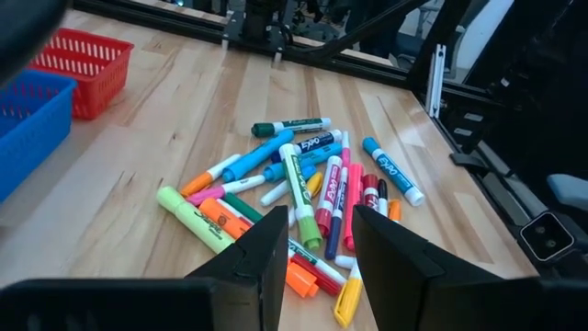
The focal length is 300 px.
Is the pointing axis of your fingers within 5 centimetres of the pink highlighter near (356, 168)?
nope
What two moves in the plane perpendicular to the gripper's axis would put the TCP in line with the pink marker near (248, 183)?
6 centimetres left and 6 centimetres down
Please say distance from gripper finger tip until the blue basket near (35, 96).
33 centimetres
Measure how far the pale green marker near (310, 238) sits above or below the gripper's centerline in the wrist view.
9 centimetres down
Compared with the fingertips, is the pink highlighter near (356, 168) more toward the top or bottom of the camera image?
top
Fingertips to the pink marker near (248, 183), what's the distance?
20 centimetres
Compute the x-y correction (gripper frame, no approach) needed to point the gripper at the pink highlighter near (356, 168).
6 centimetres right and 7 centimetres down
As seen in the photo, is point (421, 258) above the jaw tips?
nope
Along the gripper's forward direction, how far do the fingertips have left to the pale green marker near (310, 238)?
13 centimetres
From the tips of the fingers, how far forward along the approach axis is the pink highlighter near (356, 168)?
24 centimetres
